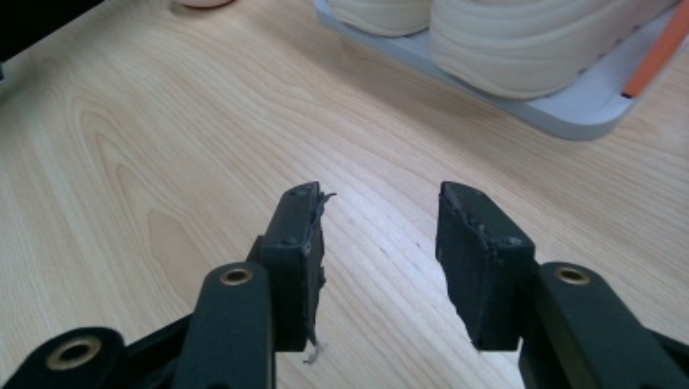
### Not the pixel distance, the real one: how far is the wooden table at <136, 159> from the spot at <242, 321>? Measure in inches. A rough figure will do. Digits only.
10

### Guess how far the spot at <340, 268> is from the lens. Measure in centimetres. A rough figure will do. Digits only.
19

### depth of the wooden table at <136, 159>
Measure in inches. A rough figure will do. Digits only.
11

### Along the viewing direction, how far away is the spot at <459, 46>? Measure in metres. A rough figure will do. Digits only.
0.19

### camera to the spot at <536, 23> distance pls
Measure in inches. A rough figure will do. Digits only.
7

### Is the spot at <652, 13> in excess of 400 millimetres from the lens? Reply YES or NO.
NO

